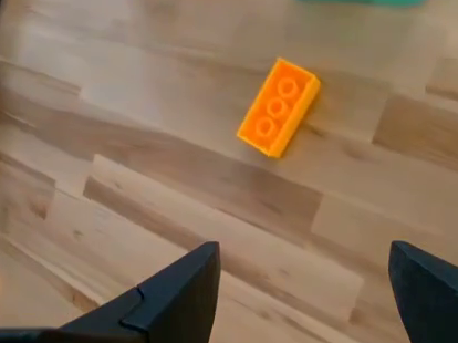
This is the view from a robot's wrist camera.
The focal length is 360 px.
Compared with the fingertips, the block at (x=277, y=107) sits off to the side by 0.009 metres to the left.
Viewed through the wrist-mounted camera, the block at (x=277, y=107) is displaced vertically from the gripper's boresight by 0.023 metres up.
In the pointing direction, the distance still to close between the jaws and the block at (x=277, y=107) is 0.171 metres.
